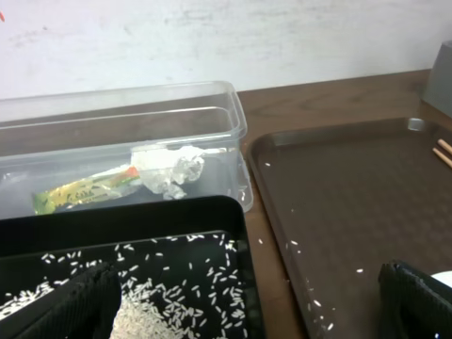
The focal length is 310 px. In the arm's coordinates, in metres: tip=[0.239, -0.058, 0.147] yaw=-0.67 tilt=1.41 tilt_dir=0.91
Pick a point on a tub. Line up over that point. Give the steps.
Tub: at (95, 122)
Going straight down, the gripper lands: below the picture
Error right in the picture ≈ -0.193 m
Error up in the picture ≈ 0.285 m
Picture right, in the arm's axes = (cos(yaw), sin(yaw)) = (cos(-0.67), sin(-0.67)) = (0.784, -0.621)
Picture up, in the arm's axes = (-sin(yaw), cos(yaw)) = (0.621, 0.784)
Move = error right · picture right + error up · picture up = -0.193 · (0.784, -0.621) + 0.285 · (0.621, 0.784) = (0.026, 0.343) m
New position = tip + move = (0.239, -0.058) + (0.026, 0.343) = (0.265, 0.285) m
Length of the move = √(0.026² + 0.343²) = 0.344 m
Lined up to begin with (within 0.02 m)? 0.344 ≥ 0.02, so no
